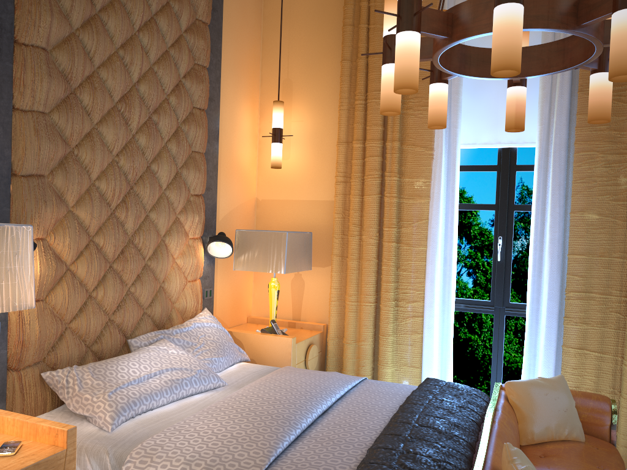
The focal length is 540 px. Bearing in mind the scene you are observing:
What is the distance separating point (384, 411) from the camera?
2.68m

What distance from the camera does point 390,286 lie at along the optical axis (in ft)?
13.1

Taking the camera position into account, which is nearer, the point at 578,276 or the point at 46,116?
the point at 46,116

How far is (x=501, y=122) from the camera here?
4114 millimetres

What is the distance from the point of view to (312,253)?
4469 mm

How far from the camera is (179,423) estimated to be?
7.91 feet

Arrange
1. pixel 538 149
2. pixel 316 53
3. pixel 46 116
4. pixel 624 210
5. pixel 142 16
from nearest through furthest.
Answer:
1. pixel 46 116
2. pixel 142 16
3. pixel 624 210
4. pixel 538 149
5. pixel 316 53

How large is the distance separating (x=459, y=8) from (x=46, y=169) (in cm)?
194

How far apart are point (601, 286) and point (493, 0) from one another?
7.89ft

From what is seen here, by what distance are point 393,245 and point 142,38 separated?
7.08ft

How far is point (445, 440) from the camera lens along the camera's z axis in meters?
2.25

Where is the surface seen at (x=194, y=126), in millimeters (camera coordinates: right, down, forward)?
(-790, -793, 3601)

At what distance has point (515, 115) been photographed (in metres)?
2.51

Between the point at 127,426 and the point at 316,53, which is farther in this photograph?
the point at 316,53

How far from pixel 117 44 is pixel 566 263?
10.3 ft

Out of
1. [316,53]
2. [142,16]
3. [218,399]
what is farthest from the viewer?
[316,53]

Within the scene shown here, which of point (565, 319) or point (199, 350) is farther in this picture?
point (565, 319)

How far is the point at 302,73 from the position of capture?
4.48 metres

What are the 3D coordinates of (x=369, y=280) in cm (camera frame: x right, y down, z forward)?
(42, 26, 406)

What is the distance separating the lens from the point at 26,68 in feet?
7.93

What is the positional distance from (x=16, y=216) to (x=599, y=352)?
11.5ft

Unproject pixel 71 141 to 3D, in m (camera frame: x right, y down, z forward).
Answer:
(-1.19, -0.52, 2.68)

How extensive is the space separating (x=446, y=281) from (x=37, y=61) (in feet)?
9.54
